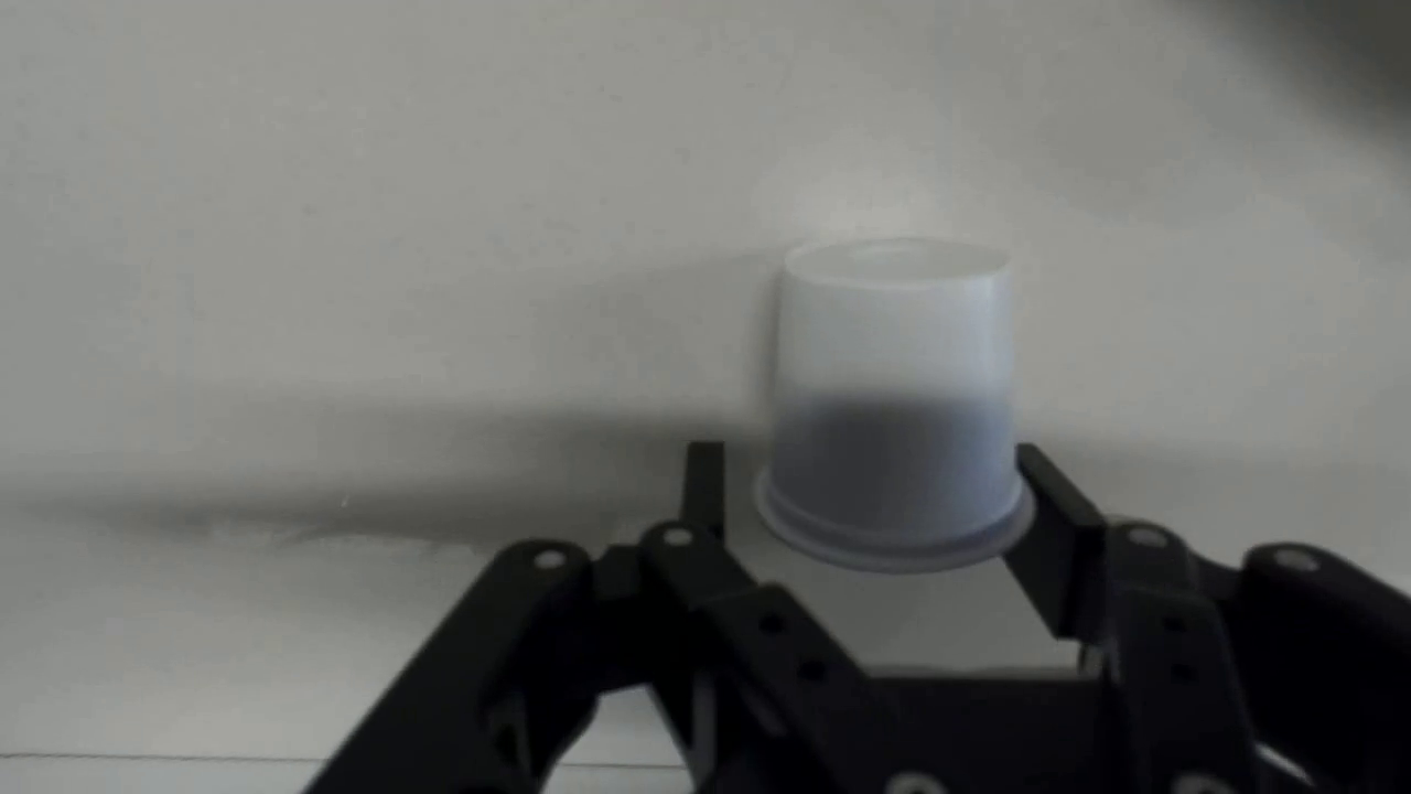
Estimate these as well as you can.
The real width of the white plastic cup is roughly 1.7 in.
